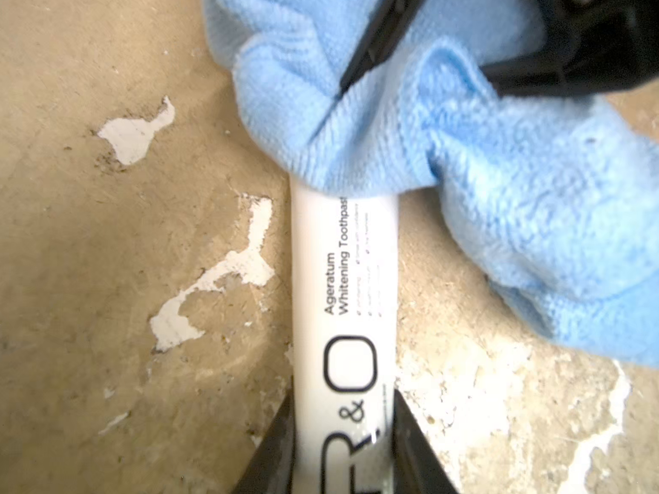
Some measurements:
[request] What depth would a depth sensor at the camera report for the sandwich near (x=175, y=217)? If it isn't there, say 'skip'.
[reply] skip
[request] Please report the distance between the lens and the spot at pixel (x=60, y=349).
[reply] About 10.3 cm.
[request] which of the light blue cloth near (x=516, y=192) and the spot at pixel (x=40, y=43) does the camera see from farther away
If it isn't there, say 'skip'.
[reply] I'd go with the spot at pixel (x=40, y=43).
[request] distance from the spot at pixel (x=249, y=197) to the spot at pixel (x=446, y=334)?
[reply] Straight line: 9.2 cm.
